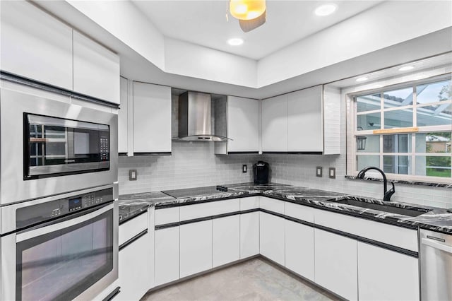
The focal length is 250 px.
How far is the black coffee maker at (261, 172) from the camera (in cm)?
383.2
